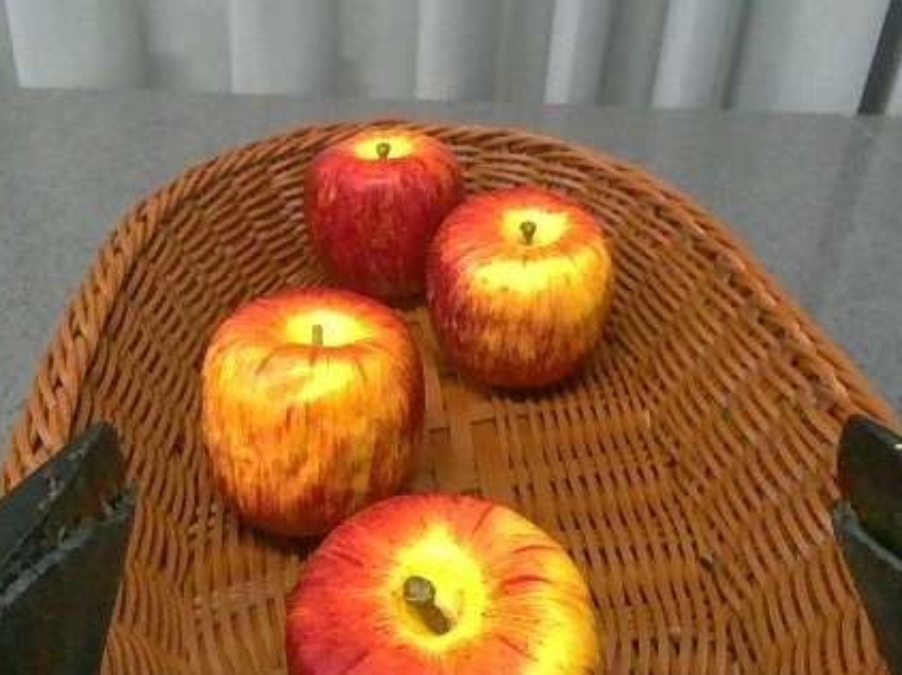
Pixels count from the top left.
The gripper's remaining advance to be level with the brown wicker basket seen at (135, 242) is 20 cm.
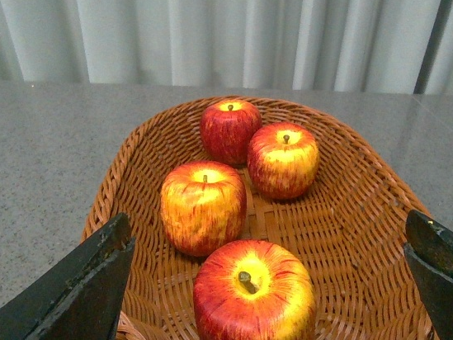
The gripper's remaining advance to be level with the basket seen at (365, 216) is 14 cm.
